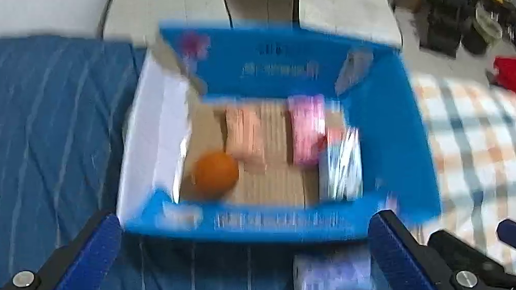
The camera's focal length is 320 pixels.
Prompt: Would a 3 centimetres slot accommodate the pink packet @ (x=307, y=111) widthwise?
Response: No

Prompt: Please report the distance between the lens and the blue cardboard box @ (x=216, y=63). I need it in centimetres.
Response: 42.0 centimetres or so.

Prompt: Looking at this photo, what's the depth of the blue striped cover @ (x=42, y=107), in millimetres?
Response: 399 millimetres or so.

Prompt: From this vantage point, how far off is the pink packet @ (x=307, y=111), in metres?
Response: Close to 0.421 metres.

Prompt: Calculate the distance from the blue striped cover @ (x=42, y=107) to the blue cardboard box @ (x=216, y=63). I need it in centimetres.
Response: Looks like 26.7 centimetres.

